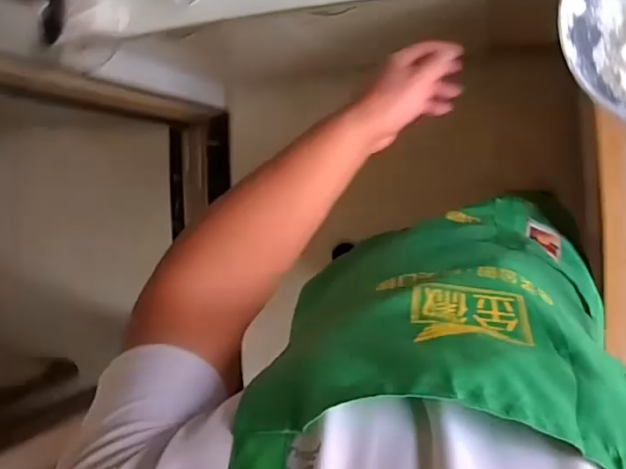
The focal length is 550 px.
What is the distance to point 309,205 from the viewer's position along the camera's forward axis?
0.452 metres

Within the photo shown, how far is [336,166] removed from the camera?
0.471 metres

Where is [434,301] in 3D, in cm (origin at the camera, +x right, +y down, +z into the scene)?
(8.9, 5.2, 39.9)

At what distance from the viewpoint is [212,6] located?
0.764 meters

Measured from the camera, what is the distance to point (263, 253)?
0.423 metres

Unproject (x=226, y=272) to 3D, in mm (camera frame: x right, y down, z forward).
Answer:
(-64, 30, 403)

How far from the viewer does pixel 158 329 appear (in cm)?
38.8

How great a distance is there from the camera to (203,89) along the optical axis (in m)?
1.719

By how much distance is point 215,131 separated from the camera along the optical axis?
164.4 cm

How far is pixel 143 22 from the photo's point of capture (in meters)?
0.800

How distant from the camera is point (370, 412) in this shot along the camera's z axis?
0.890ft
